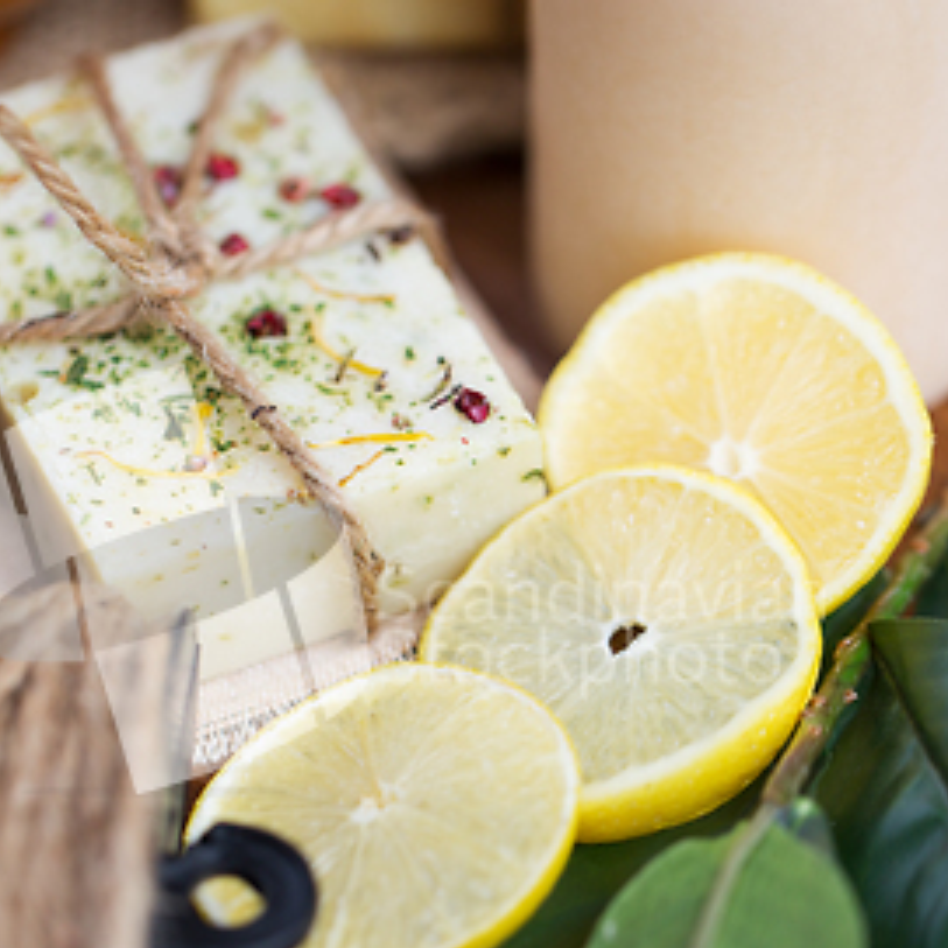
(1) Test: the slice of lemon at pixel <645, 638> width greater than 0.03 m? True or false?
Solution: true
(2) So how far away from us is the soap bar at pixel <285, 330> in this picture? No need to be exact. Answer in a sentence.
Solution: Relative to the camera, the soap bar at pixel <285, 330> sits at a depth of 35 cm.
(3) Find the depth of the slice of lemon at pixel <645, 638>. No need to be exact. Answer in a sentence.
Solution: The depth of the slice of lemon at pixel <645, 638> is 33 cm.
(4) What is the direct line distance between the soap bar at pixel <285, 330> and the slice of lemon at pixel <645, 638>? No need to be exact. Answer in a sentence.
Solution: The estimated distance from the slice of lemon at pixel <645, 638> to the soap bar at pixel <285, 330> is 8 cm.
